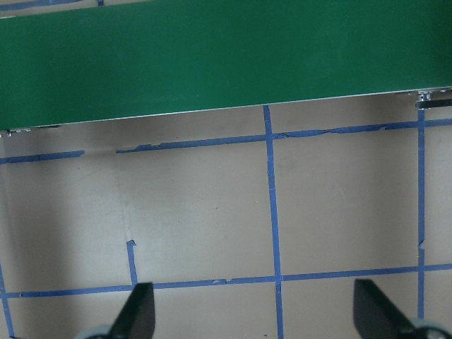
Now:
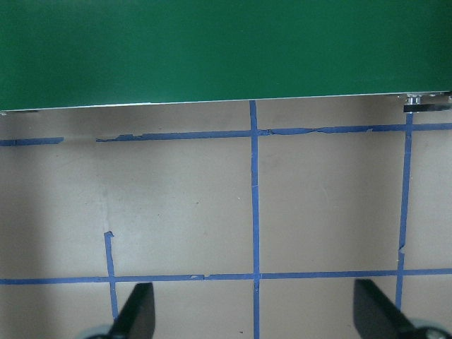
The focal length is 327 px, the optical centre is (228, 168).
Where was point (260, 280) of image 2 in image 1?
[282, 282]
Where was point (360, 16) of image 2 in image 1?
[368, 18]
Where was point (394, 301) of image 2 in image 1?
[417, 297]
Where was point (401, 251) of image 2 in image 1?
[421, 246]
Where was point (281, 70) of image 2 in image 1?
[294, 74]
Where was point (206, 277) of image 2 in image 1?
[228, 281]
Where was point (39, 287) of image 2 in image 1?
[65, 298]
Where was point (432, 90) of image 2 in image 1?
[442, 86]
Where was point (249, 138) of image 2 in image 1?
[264, 142]
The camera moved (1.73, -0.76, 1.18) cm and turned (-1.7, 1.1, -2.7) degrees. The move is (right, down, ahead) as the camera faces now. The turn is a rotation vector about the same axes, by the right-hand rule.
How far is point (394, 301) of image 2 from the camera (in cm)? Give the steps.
Same point in image 1: (417, 297)
Lens distortion: small
Corrected for the turn = (417, 297) rotated by (1.7, -1.1, 2.7) degrees = (401, 293)
Parallax in y = 293 - 301 = -8 px, too small to triangulate
Depth by eye ≈ 55.4 cm
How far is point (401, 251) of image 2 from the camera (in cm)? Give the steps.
Same point in image 1: (421, 246)
Lens distortion: small
Corrected for the turn = (421, 246) rotated by (1.7, -1.1, 2.7) degrees = (408, 244)
Parallax in x = 408 - 401 = 7 px, too small to triangulate
Depth by eye ≈ 53.9 cm
